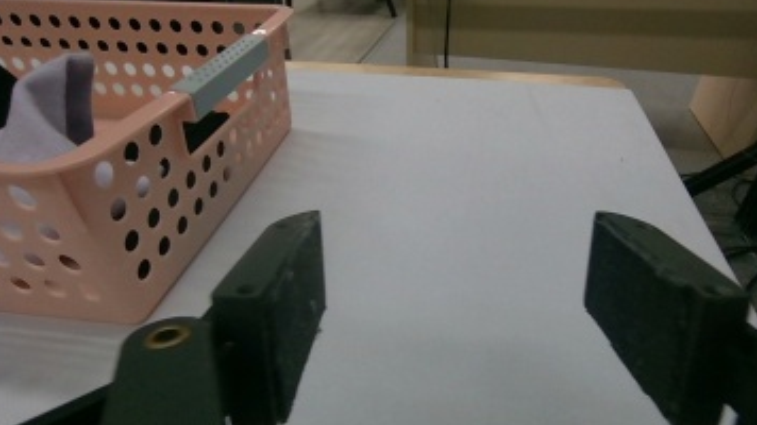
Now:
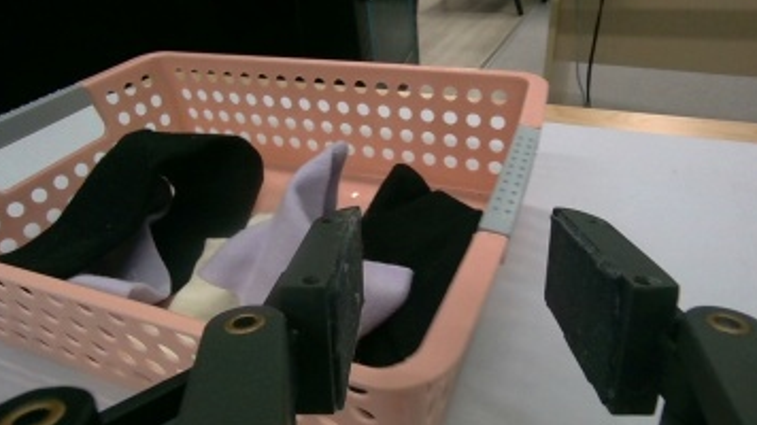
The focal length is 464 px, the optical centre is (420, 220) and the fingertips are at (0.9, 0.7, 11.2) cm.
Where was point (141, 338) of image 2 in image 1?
out of view
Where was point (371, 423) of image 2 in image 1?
[58, 244]
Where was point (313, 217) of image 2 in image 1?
[53, 119]
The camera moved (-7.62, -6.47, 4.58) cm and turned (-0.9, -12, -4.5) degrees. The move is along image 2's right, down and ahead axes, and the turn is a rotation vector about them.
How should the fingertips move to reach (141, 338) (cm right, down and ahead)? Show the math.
In image 1: out of view, so can't triangulate
Estimated depth ≈ 15.6 cm
Right of the camera = (x - centre x) * depth / focal length = (141 - 420) * 15.6 / 464 = -9.4 cm
Down from the camera = (y - centre y) * depth / focal length = (338 - 220) * 15.6 / 464 = 4.0 cm
Offset = (right, down, depth) - fingertips = (-9.4, 4.0, 15.6) - (0.9, 0.7, 11.2) = (-10.3, 3.3, 4.4) cm
Between the fingers? no
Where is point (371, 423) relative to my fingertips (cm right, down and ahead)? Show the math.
In image 1: (58, 244)
Lens distortion: small
Corrected for the turn = (58, 244) rotated by (0.9, 12, 4.5) degrees = (194, 213)
Shift in y = 213 - 423 = -210 px
Pixels from centre = 213 - 220 = -7 px
Depth = (focal length * move down - pixels from centre * move ahead) / shift = (464 * (-6.47) - (-7) * 4.58) / (-210) = (-3002.08 - (-32.06)) / (-210) = -2970.02 / (-210) = 14.1 cm
Right of the camera = (x - centre x) * depth / focal length = (371 - 420) * 14.1 / 464 = -1.5 cm
Down from the camera = (y - centre y) * depth / focal length = (423 - 220) * 14.1 / 464 = 6.2 cm
Offset = (right, down, depth) - fingertips = (-1.5, 6.2, 14.1) - (0.9, 0.7, 11.2) = (-2.4, 5.5, 2.9) cm
Between the fingers? no
